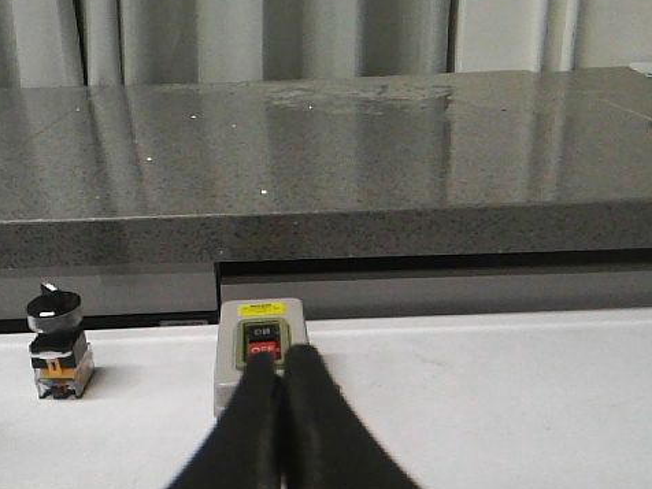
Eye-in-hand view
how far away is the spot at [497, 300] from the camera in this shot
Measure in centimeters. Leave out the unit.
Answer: 56.8
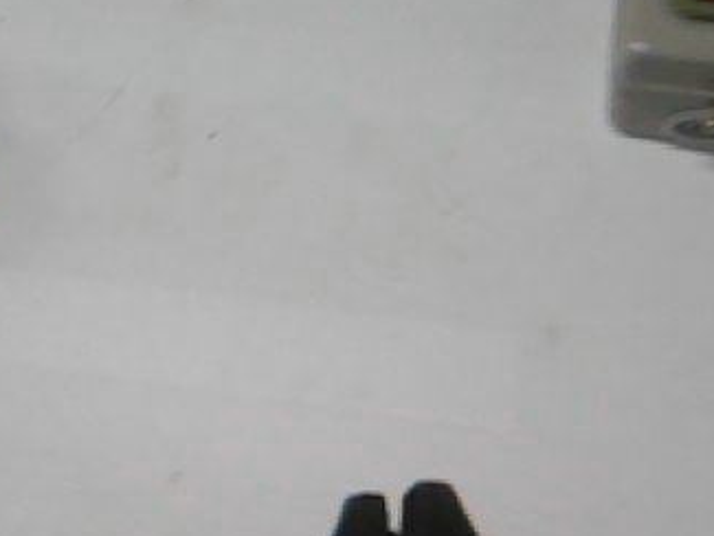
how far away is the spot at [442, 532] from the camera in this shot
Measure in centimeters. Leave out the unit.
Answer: 10.0
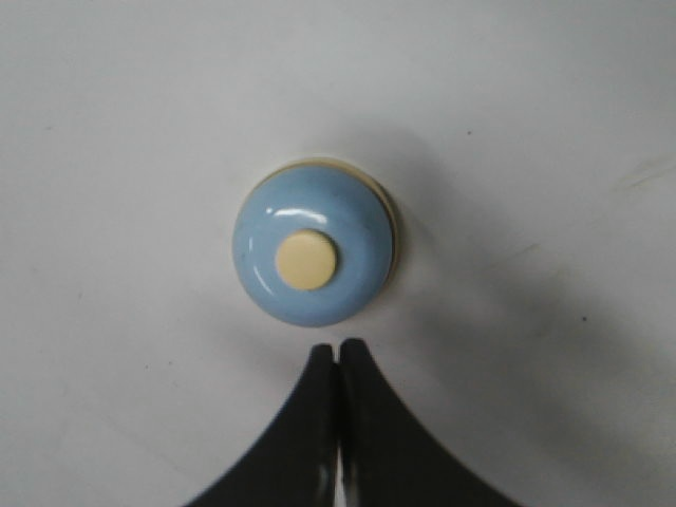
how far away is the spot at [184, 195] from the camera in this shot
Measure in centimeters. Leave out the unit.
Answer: 21.1
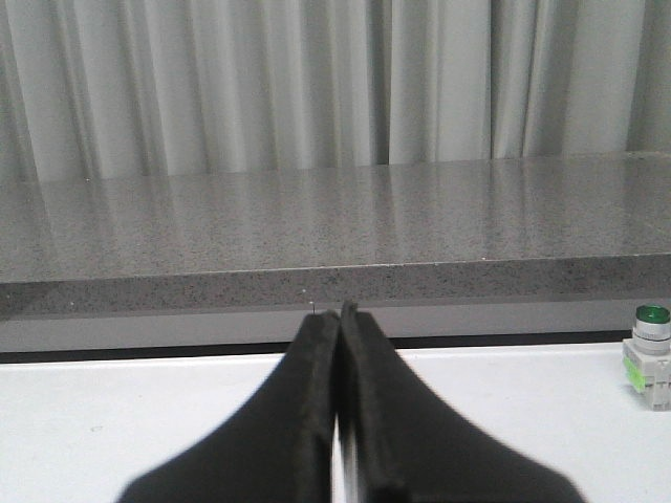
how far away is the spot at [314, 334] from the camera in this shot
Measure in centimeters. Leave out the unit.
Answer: 11.0
